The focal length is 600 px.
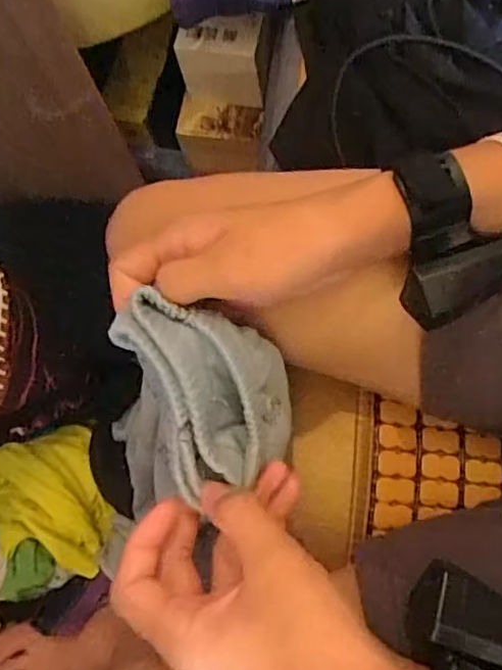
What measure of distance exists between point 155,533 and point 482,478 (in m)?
0.242

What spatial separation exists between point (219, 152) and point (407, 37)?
40.1cm

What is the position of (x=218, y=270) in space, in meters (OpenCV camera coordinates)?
(-0.015, -0.033, 0.296)

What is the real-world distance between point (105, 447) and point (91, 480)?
46 millimetres

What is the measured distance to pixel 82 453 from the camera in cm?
84.0

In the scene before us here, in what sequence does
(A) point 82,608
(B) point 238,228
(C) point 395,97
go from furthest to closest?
(A) point 82,608 → (C) point 395,97 → (B) point 238,228

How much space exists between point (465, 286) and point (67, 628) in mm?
678

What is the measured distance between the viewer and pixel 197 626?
0.281m

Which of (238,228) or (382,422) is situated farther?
(382,422)

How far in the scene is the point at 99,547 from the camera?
0.810 m

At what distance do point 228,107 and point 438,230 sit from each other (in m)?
0.515

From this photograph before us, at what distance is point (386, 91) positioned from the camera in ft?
1.429

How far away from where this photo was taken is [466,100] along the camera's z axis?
0.423 m

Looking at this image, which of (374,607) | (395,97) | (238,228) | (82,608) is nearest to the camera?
(238,228)

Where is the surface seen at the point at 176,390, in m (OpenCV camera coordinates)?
(-0.036, 0.026, 0.309)

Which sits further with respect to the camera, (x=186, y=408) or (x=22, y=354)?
(x=22, y=354)

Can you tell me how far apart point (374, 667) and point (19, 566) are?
595mm

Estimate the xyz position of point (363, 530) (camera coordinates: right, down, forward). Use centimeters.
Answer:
(8.0, 13.4, 42.7)

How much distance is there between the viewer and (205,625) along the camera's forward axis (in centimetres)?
28.0

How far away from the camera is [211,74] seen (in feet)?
2.336

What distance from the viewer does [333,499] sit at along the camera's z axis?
44.4cm

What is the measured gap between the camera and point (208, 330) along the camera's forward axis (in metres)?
0.314

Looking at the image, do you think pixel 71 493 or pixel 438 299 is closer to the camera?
pixel 438 299
